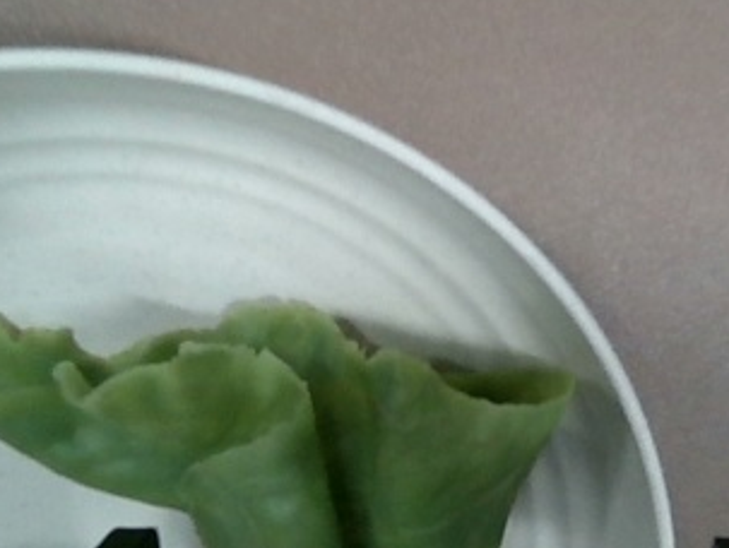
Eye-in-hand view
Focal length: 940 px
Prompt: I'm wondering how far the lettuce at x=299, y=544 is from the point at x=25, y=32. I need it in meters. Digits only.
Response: 0.096

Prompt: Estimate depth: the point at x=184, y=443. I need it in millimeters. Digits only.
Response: 157

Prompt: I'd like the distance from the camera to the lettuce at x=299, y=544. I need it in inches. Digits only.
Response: 6.0

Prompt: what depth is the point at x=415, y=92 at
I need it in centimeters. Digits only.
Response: 17.0

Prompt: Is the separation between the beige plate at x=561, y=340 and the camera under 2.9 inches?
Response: No.

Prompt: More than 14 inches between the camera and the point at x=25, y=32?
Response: No.

